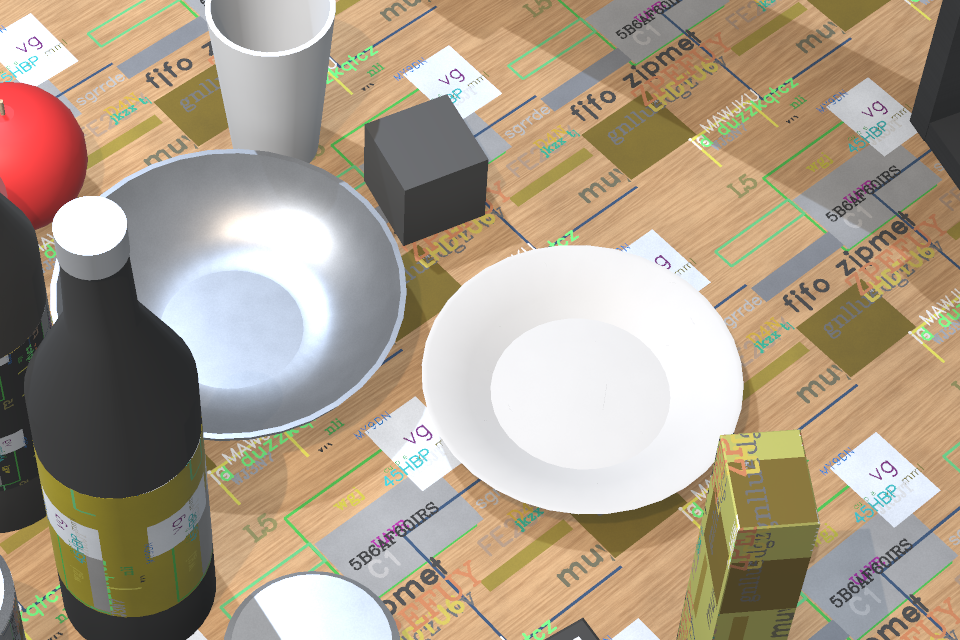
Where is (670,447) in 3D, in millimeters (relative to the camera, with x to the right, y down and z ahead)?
(98, 66, 1360)

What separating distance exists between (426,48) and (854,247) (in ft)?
0.892

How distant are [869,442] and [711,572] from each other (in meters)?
0.216

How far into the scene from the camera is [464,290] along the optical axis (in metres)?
1.398

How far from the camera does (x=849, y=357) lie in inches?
55.43

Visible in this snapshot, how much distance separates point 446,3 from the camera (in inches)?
60.57

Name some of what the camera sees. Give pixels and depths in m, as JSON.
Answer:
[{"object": "cup", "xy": [272, 83], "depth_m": 1.383}, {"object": "block", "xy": [425, 169], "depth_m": 1.406}]

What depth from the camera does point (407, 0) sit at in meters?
1.539

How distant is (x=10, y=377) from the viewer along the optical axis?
4.013ft

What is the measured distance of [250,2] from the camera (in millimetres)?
1417

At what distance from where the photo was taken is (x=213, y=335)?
4.577ft

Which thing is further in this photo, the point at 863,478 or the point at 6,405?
the point at 863,478

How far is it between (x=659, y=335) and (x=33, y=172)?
1.114ft

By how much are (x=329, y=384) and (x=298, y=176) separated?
4.84 inches

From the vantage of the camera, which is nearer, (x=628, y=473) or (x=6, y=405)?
(x=6, y=405)

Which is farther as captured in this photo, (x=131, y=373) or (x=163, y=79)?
(x=163, y=79)

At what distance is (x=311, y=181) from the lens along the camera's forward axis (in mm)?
1417

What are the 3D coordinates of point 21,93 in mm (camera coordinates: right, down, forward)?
(-242, -119, 1395)
